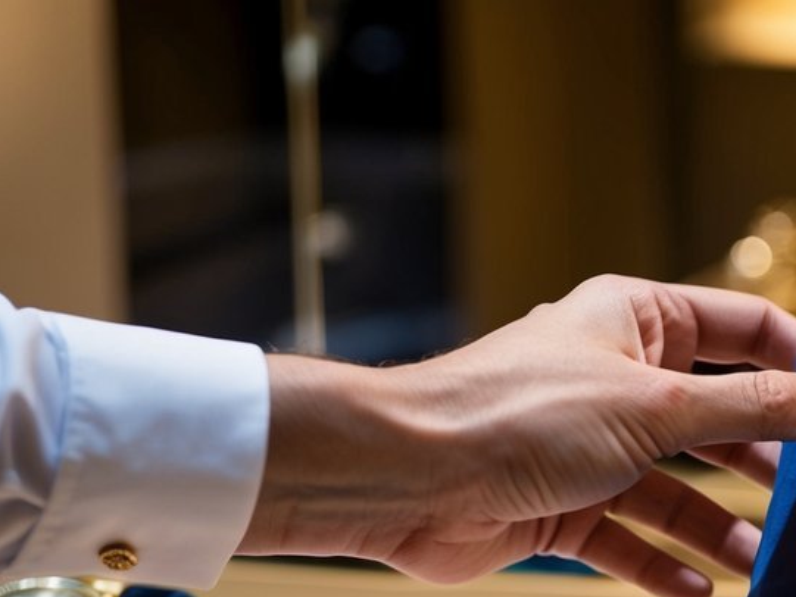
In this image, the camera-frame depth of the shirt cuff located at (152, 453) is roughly 83.4 centimetres.
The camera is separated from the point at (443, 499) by 86.3 centimetres.
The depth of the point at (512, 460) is 86.2 centimetres.
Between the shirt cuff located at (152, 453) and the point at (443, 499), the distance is 7.0 centimetres.
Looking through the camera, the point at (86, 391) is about 82.5 centimetres away.
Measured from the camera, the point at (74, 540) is 84.0 centimetres away.
